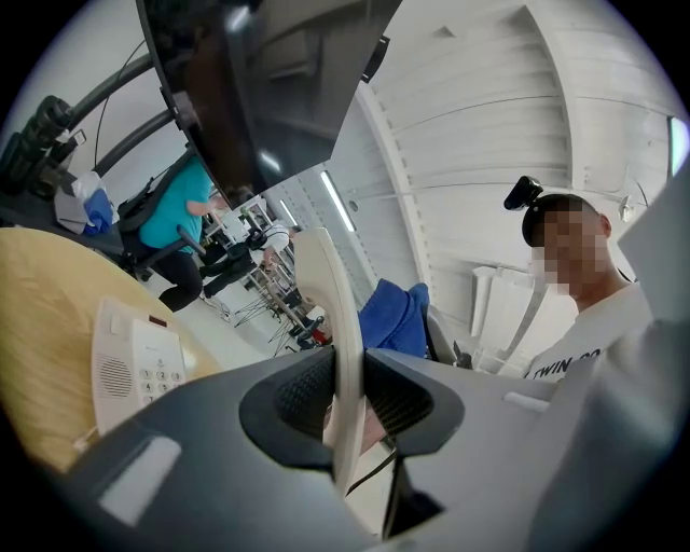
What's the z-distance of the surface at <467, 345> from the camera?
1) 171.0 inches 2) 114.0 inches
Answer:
2)
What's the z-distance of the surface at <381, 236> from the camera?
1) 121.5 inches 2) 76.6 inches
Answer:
1)
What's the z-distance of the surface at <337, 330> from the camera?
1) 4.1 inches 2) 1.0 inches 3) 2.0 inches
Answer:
1)
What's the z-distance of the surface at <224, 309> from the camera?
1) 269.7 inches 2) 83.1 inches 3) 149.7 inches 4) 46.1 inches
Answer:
2)
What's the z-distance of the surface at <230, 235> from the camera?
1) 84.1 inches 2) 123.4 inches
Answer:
1)
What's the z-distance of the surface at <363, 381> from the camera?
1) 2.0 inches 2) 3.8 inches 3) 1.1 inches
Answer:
2)
